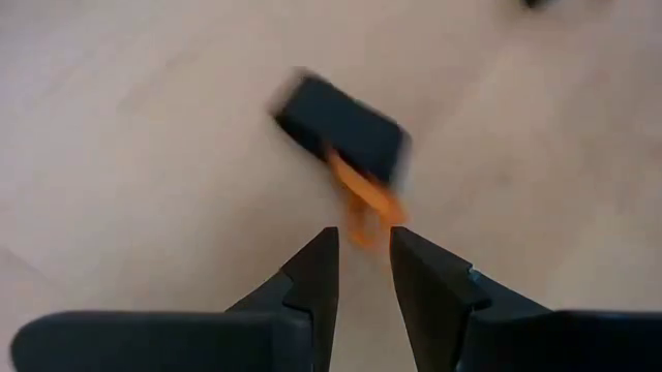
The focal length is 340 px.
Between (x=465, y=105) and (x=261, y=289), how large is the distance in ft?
0.457

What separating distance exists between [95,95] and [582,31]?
0.245m

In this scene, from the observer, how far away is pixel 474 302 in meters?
0.060

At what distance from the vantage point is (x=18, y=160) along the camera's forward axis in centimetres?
11.4

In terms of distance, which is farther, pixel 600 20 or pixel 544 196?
pixel 600 20

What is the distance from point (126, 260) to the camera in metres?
0.119

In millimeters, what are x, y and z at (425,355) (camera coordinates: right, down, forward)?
(22, 39, 79)

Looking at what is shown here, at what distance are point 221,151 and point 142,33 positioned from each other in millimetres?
55

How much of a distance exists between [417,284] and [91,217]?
0.372 feet

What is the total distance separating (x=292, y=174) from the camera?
0.138 metres

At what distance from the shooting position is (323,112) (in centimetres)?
12.3

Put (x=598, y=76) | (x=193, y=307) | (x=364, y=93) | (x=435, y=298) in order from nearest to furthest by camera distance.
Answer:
1. (x=435, y=298)
2. (x=193, y=307)
3. (x=364, y=93)
4. (x=598, y=76)

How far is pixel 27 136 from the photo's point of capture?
0.116 m

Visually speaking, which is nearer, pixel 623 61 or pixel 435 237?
pixel 435 237

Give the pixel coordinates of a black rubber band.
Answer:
(341, 126)

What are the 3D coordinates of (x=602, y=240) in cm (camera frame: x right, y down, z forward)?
(14.2, 2.7, 17.5)

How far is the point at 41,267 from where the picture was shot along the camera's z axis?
11.3cm

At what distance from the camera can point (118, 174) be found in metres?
0.122
